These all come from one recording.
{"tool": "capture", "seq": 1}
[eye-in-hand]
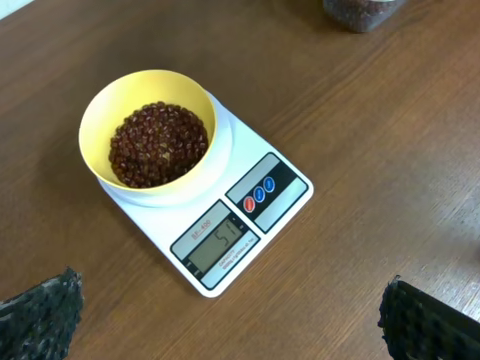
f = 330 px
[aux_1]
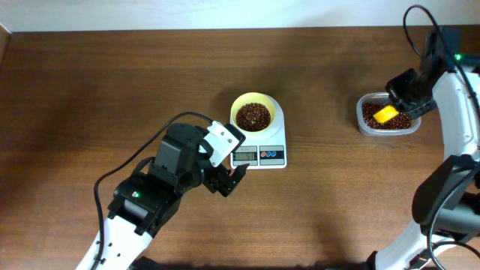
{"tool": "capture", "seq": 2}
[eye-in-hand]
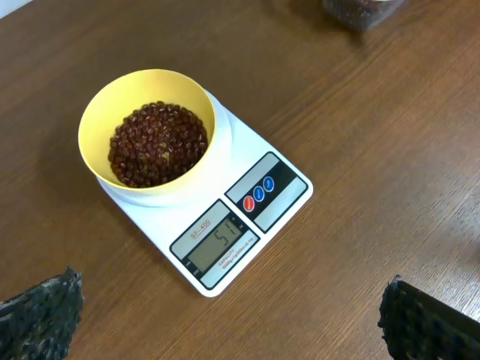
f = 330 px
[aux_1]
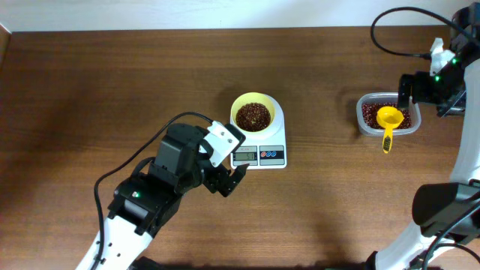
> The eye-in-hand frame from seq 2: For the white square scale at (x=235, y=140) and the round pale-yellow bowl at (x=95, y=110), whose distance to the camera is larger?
The white square scale
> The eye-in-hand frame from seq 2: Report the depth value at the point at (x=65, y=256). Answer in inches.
About 13 inches
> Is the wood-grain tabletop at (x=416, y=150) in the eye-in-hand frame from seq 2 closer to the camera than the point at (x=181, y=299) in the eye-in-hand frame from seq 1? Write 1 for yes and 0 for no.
0
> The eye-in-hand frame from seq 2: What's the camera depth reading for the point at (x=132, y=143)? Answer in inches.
About 12 inches
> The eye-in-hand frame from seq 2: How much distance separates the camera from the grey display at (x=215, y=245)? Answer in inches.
About 12 inches
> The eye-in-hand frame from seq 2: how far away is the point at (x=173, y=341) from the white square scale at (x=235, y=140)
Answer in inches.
About 8 inches
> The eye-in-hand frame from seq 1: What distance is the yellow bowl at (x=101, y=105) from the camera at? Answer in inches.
About 12 inches
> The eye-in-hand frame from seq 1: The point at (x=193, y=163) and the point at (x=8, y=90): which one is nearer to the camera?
The point at (x=193, y=163)
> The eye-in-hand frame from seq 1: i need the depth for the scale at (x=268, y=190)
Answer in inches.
About 13 inches
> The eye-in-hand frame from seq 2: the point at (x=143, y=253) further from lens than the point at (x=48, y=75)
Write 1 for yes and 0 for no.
0
